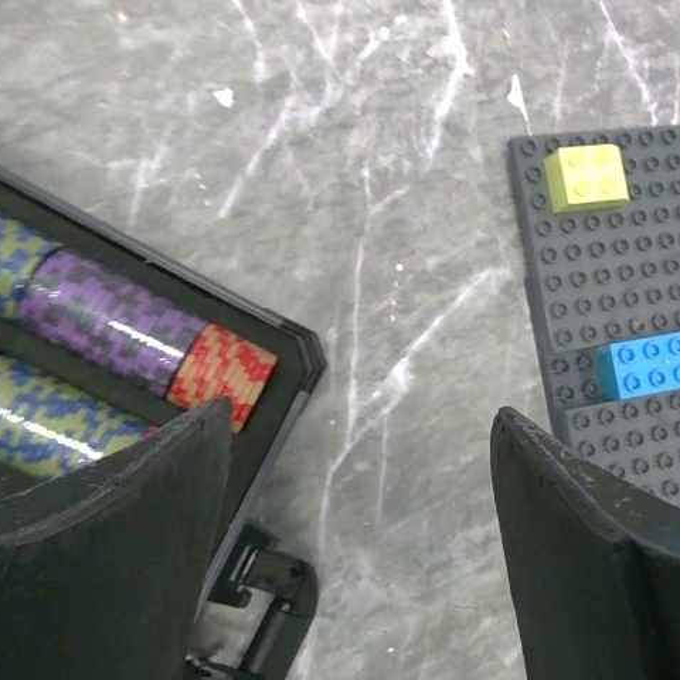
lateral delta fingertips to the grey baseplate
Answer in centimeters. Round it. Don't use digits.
Right by fifteen centimetres
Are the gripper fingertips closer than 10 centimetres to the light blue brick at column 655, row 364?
No
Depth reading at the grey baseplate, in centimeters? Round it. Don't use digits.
Thirty-six centimetres
